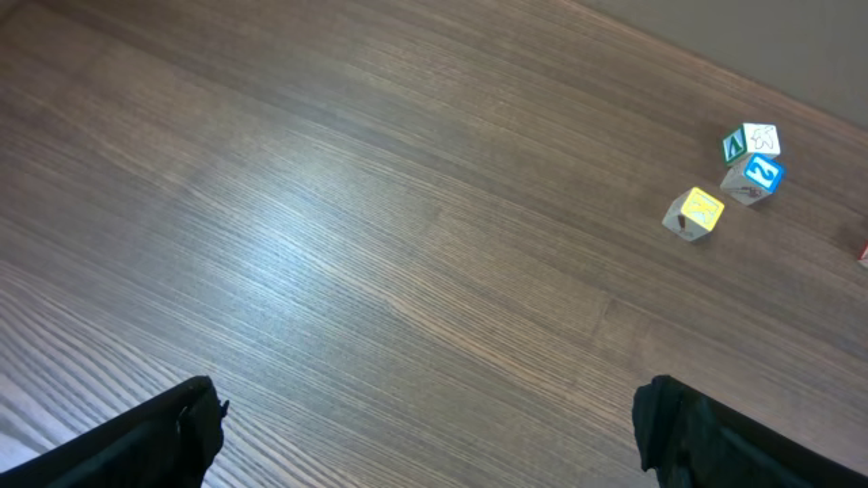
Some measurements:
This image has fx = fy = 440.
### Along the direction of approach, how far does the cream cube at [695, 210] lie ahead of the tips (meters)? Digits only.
0.276

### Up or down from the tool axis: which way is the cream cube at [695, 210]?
down

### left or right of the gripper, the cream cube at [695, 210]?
right

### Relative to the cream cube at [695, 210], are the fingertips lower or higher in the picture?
lower

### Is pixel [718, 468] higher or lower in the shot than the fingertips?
lower

